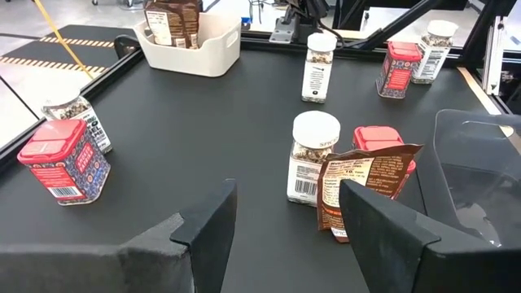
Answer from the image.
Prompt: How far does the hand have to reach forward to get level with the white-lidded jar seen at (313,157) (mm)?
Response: 143 mm

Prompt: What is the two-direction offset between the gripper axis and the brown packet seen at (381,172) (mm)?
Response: 96 mm right; 45 mm down

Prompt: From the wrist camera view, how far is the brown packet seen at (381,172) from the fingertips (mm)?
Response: 158 mm

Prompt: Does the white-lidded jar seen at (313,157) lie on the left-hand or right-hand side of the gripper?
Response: Right

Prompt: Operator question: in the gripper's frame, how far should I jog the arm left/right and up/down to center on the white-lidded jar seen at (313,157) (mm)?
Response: 39 mm right; 40 mm down

